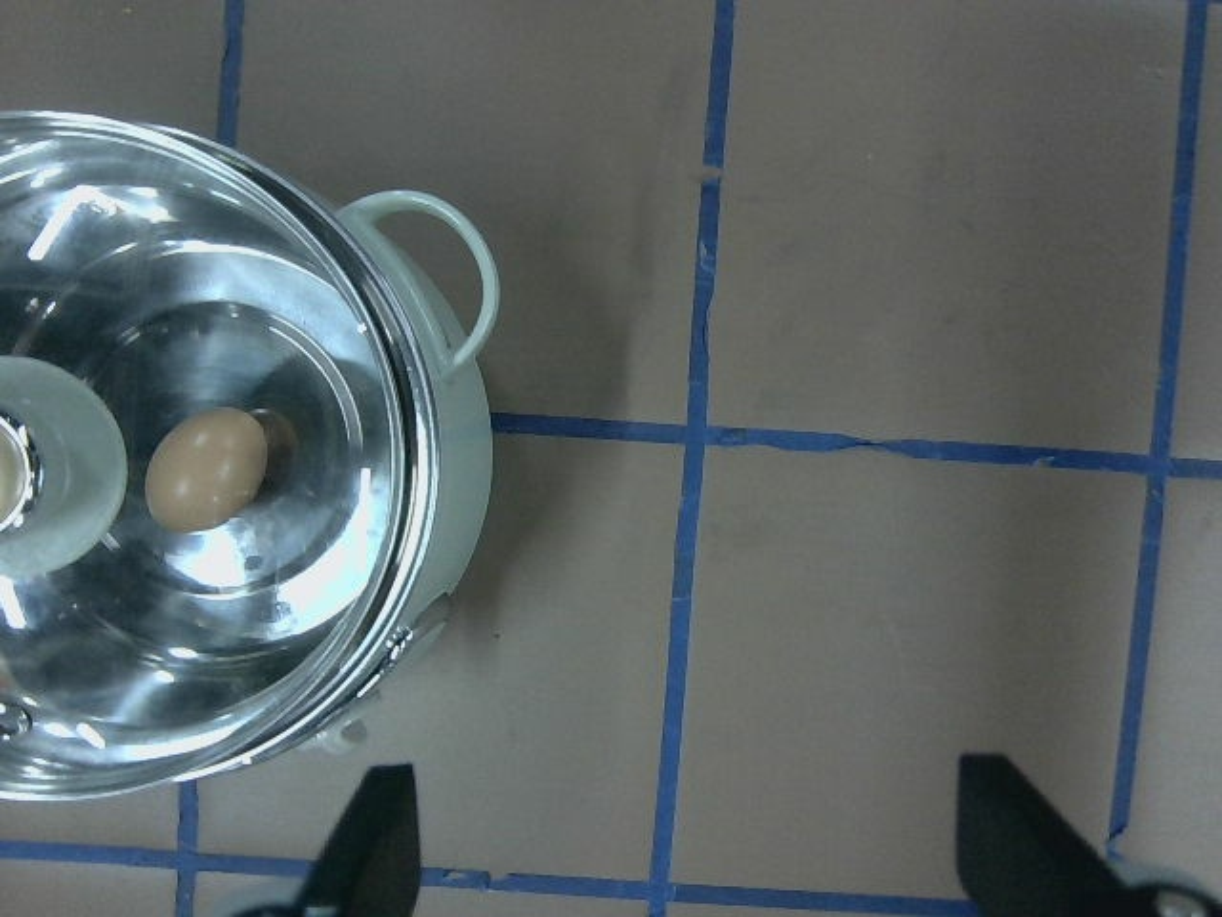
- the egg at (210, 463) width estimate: 5.8 cm.
